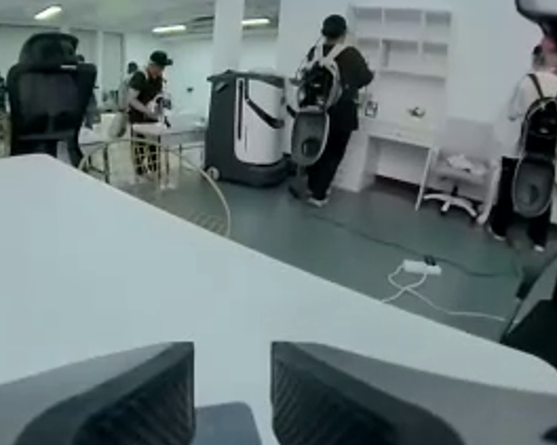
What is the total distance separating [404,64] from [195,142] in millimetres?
2412

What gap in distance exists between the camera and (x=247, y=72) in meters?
2.694

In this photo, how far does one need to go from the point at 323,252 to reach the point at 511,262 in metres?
1.454

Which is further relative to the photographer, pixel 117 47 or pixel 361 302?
pixel 117 47

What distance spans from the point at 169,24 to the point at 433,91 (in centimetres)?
429.0

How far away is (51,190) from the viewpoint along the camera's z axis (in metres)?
0.541

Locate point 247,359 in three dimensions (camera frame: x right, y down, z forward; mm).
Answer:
(-25, 122, 274)

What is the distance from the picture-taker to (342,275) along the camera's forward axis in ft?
6.173

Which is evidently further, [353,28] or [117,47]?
[117,47]

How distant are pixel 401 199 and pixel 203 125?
226.4 cm

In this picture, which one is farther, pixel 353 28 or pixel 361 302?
pixel 353 28

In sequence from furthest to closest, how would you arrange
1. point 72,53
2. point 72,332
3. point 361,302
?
point 72,53
point 361,302
point 72,332

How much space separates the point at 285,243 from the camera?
7.104 ft

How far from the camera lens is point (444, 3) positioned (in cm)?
265.5

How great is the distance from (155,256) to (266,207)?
2.295 m

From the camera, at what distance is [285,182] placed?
3304mm

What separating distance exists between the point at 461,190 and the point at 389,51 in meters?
1.640

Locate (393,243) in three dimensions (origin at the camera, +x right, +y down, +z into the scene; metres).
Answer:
(0.841, 0.162, 2.311)

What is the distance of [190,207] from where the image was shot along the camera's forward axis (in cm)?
264.5

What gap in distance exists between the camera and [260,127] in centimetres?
286.6

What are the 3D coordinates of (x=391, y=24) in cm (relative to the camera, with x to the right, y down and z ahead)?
(126.5, -208.1, 297.0)

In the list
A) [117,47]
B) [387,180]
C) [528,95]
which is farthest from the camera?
[117,47]

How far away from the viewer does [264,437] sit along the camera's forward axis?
0.210 m
